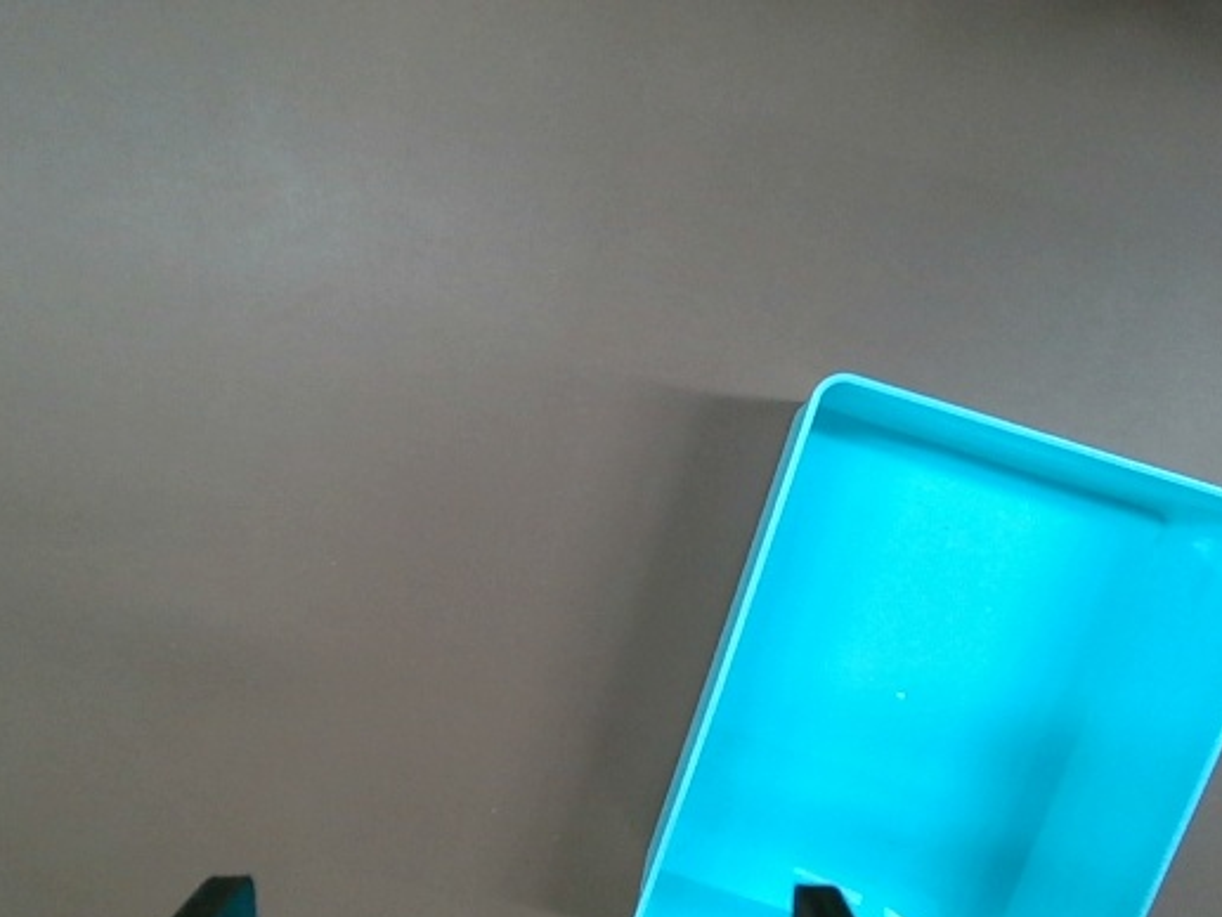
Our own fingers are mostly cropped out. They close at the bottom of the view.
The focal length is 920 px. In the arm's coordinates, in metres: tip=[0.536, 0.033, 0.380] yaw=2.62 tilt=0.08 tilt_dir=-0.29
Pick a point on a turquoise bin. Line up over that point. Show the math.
Turquoise bin: at (998, 632)
Where the gripper would land: (617, 585)
Offset right in the image: about 0.221 m
Offset up in the image: about -0.027 m
Image right, in the arm's axes = (cos(yaw), sin(yaw)) = (cos(2.62), sin(2.62)) = (-0.867, 0.498)
Image up, in the arm's axes = (-sin(yaw), cos(yaw)) = (-0.498, -0.867)
Move = offset right * image right + offset up * image up = 0.221 * (-0.867, 0.498) + (-0.027) * (-0.498, -0.867) = (-0.178, 0.133) m
New position = tip + move = (0.536, 0.033) + (-0.178, 0.133) = (0.358, 0.166) m
Length of the move = sqrt((-0.178)^2 + 0.133^2) = 0.222 m
Lined up already (within 0.02 m)? 0.222 >= 0.02, so no
